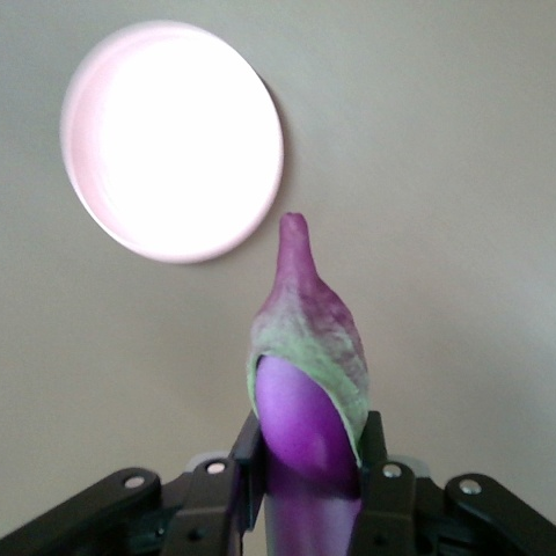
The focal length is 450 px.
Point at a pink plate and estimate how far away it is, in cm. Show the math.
Position in the image: (173, 138)
Edge pixels: (94, 49), (249, 234)
Size in the image = √((249 − 94)² + (234 − 49)²) = 241 px
Real size ≈ 21.5 cm
Distance from the camera = focal length × real size ÷ size in the image = 450 × 21.5 ÷ 241 = 40.1 cm
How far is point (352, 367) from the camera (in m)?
0.130
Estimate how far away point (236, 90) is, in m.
0.393
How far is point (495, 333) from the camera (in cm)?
41.5
